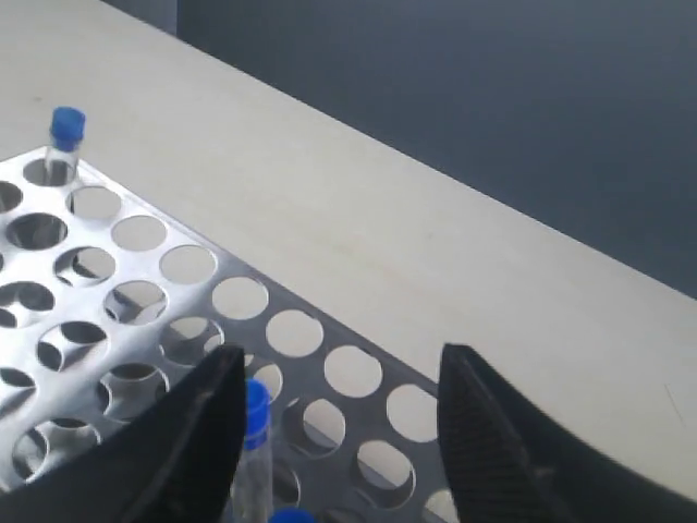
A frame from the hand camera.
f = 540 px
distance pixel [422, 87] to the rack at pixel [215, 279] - 64.2 centimeters
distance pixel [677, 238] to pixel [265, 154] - 53.0 centimeters
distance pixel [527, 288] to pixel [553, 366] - 7.2 centimeters
